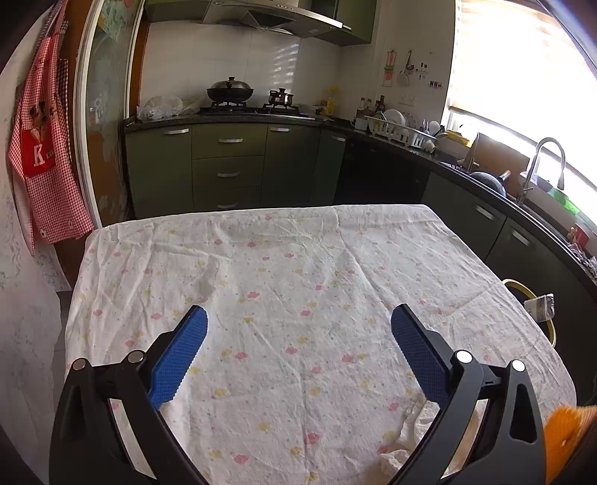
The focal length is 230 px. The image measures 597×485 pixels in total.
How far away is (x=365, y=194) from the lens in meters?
1.251

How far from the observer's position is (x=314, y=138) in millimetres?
1475

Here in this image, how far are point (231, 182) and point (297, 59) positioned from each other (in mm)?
1293

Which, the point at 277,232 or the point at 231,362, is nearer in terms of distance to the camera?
the point at 231,362

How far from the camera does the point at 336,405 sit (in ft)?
0.454

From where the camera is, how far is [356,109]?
167.7 centimetres

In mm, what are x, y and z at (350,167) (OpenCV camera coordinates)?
(328, -478, 1310)

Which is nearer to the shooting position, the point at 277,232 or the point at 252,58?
the point at 277,232

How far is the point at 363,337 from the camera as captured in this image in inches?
7.65

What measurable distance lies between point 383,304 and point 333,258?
0.288 feet

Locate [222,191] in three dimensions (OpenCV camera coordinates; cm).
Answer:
(-47.3, -35.0, 139.2)

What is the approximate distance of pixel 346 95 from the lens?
1.719 m

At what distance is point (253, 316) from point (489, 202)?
3.026ft

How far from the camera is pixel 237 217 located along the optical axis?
28.7cm

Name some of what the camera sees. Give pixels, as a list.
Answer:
- foam net (418,431)

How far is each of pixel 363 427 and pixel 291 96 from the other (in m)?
1.819

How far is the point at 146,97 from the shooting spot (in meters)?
1.151

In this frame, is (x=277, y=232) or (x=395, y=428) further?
(x=277, y=232)
